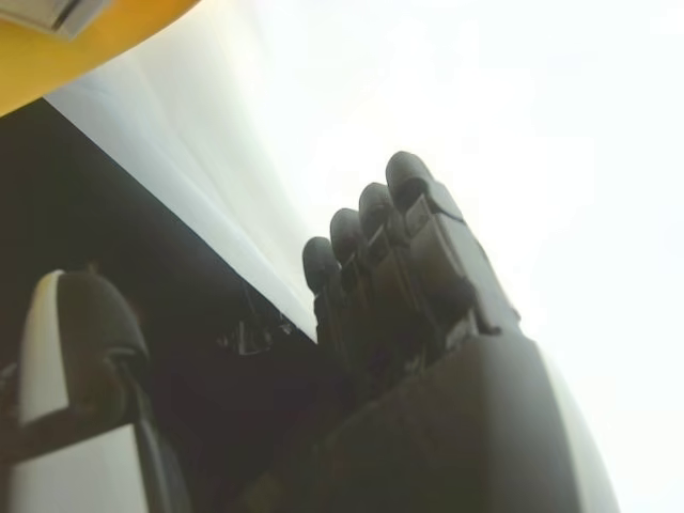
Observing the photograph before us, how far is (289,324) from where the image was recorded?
50.3 centimetres

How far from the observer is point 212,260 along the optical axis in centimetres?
43.4

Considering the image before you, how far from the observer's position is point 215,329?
0.45 m

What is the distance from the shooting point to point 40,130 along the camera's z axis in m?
0.33

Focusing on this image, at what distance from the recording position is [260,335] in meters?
0.48

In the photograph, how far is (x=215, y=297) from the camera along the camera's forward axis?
0.45m

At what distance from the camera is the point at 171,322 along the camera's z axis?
1.394ft
